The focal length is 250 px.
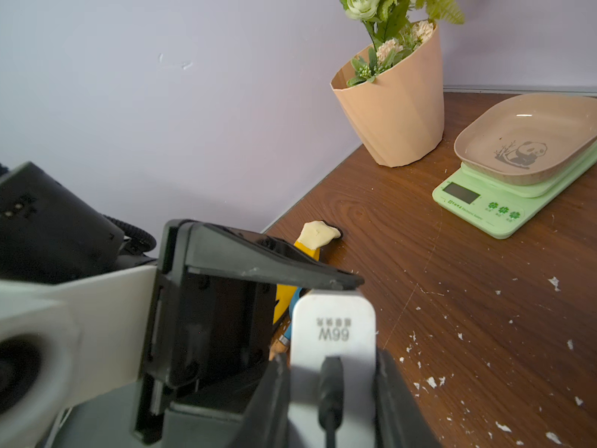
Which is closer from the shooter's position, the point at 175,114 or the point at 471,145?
the point at 471,145

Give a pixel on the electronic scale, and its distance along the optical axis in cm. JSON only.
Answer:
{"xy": [496, 198], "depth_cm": 31.7}

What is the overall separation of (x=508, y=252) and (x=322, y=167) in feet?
1.644

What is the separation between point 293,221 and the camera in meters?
0.612

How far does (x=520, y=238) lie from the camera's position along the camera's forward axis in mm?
289

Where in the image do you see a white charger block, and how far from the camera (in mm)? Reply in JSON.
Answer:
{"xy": [333, 325], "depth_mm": 83}

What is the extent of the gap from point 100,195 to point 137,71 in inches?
10.29

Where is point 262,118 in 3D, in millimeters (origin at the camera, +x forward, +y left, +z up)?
(624, 84, 239)

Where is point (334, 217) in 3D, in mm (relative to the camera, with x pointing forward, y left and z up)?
(528, -81, 14)

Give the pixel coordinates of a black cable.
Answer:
(330,388)

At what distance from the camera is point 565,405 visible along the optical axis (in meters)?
0.189

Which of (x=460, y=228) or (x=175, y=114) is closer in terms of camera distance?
(x=460, y=228)

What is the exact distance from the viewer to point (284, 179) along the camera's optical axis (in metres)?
0.699

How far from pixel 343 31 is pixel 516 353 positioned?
672mm

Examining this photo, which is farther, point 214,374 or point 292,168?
point 292,168

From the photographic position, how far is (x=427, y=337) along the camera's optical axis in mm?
284

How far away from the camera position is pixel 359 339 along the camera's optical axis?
0.081 meters

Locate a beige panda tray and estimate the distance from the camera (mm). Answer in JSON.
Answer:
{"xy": [531, 143], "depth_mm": 319}

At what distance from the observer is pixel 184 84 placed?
0.555m

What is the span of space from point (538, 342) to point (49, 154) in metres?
0.821

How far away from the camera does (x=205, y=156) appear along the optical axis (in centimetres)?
62.3
